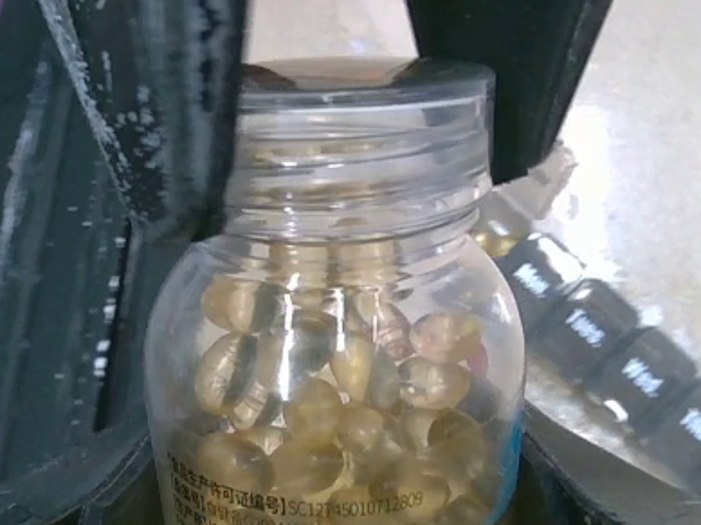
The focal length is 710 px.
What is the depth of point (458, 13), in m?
0.091
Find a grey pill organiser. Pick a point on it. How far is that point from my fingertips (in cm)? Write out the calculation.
Where the fingertips would meet: at (342, 381), depth ~ 14.9 cm
Grey pill organiser: at (692, 424), depth ~ 26.8 cm
Ahead = object depth - fingertip depth = 26.8 - 14.9 = 11.9 cm
Right of the fingertips ~ 13.2 cm
Down from the fingertips ~ 3.1 cm
Straight-line distance = sqrt(ahead**2 + right**2 + down**2) = sqrt(11.9**2 + 13.2**2 + 3.1**2) = 18.0 cm
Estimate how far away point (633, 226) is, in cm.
31.3
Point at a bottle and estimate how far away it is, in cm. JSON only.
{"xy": [332, 356], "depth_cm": 7.8}
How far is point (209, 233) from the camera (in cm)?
6.8
